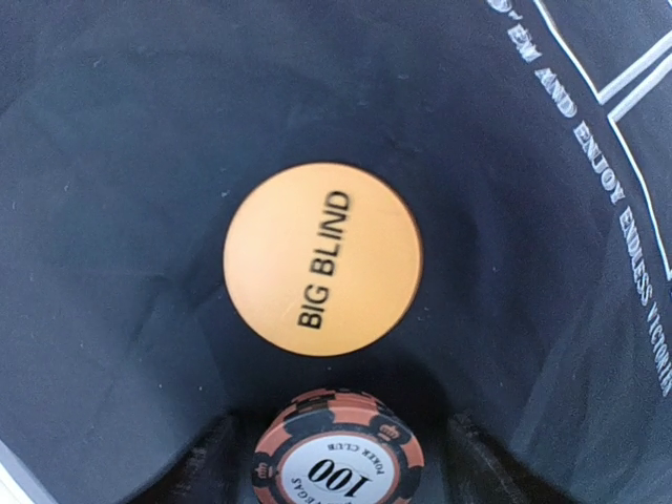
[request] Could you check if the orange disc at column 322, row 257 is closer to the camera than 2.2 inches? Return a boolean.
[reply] false
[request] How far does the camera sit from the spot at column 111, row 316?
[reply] 3.4 inches
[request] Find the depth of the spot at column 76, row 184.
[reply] 3.3 inches
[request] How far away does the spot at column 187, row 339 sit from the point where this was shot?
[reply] 3.5 inches
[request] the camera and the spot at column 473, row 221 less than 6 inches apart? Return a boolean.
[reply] true
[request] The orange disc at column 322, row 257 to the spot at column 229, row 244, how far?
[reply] 0.9 inches
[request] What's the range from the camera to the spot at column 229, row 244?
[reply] 3.3 inches
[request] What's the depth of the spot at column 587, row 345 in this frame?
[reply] 3.9 inches
